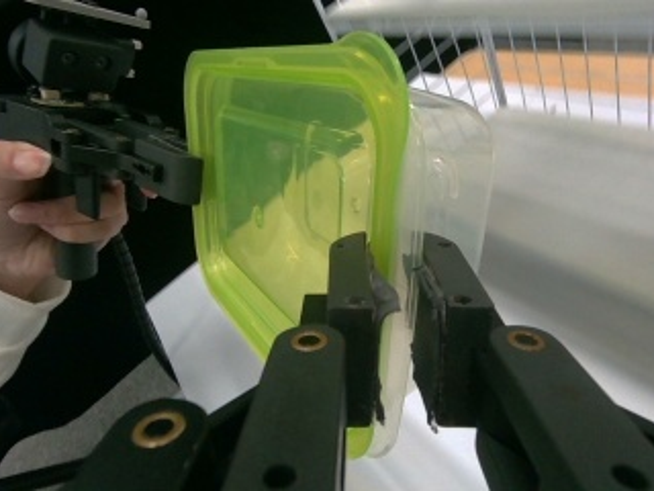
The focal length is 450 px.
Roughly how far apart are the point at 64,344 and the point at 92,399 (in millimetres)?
221

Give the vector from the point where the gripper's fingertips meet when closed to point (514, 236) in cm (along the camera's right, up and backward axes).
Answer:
(14.1, 1.4, -25.0)

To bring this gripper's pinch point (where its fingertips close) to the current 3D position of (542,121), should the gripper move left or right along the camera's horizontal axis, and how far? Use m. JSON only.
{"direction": "right", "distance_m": 0.202}

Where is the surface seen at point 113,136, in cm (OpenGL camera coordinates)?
(-10.5, 5.4, -22.5)

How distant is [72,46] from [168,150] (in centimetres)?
9.2

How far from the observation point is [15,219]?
0.263 metres

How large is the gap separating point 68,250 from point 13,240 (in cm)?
3.5

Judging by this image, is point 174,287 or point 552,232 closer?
point 552,232

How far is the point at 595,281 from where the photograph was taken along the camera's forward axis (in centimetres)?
30.3

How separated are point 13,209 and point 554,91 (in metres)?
0.482

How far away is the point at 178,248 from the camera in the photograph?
1.236 metres

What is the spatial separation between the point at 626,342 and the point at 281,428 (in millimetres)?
295

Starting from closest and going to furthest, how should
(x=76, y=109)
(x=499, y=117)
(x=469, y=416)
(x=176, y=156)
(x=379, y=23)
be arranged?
(x=469, y=416)
(x=176, y=156)
(x=76, y=109)
(x=379, y=23)
(x=499, y=117)

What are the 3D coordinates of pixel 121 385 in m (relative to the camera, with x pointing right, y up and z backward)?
(-0.635, -0.435, -1.412)

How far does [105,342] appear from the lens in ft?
4.131

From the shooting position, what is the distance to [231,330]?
45.3 centimetres

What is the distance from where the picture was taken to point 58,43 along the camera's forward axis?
24.3 centimetres

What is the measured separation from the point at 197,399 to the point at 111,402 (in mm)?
1183

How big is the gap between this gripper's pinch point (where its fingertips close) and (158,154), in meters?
0.151

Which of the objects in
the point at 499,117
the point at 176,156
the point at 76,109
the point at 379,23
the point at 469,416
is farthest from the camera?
the point at 499,117

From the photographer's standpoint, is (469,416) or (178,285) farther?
(178,285)

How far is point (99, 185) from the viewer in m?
0.233

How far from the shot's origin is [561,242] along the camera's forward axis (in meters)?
0.335

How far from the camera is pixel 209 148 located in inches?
7.73

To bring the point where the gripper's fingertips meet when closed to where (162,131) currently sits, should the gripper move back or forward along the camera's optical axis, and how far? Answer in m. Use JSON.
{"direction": "forward", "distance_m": 0.143}

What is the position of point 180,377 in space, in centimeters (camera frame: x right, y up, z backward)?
(-14.1, -12.8, -44.0)

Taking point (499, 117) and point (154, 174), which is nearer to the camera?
point (154, 174)
